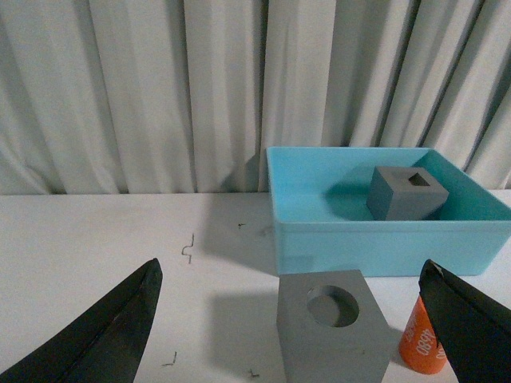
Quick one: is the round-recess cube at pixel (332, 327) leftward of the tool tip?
no

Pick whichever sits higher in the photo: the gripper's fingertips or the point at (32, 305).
the gripper's fingertips

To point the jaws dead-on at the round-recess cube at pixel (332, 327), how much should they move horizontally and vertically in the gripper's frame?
0.061 metres right, 0.176 metres down

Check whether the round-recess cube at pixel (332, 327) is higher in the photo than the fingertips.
no

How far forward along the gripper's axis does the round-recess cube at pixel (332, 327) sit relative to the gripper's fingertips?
0.111 metres

